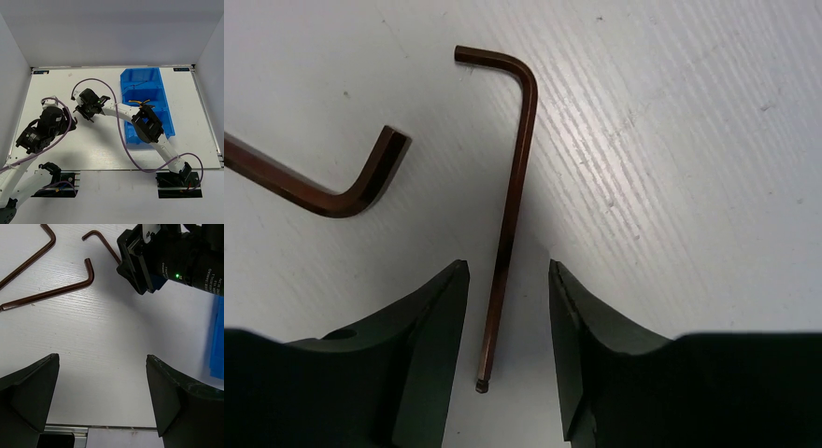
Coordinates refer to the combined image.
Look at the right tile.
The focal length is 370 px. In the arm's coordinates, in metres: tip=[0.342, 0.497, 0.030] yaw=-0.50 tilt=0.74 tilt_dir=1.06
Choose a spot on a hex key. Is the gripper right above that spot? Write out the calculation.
Hex key: at (521, 159)
Spot straight below the gripper: (508, 266)
Error right in the picture ≈ 0.005 m
Error up in the picture ≈ 0.045 m
Picture right, in the arm's axes = (cos(yaw), sin(yaw)) = (cos(-0.50), sin(-0.50)) = (0.878, -0.479)
Picture up, in the arm's axes = (-sin(yaw), cos(yaw)) = (0.479, 0.878)
Move = error right * picture right + error up * picture up = 0.005 * (0.878, -0.479) + 0.045 * (0.479, 0.878) = (0.026, 0.037) m
Goal = tip + move = (0.342, 0.497) + (0.026, 0.037) = (0.368, 0.534) m
Distance to move = sqrt(0.026^2 + 0.037^2) = 0.045 m
Lined up (within 0.02 m)? 0.045 >= 0.02, so no
